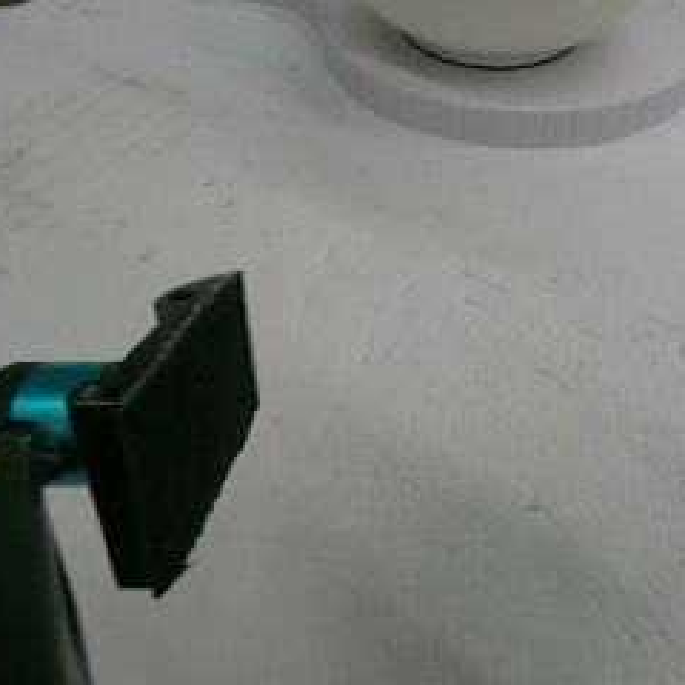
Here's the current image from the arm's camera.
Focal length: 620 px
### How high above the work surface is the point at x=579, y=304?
Approx. 0.0 inches.

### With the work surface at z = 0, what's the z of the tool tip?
Approx. 1.7 inches.

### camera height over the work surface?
Approx. 5.3 inches.

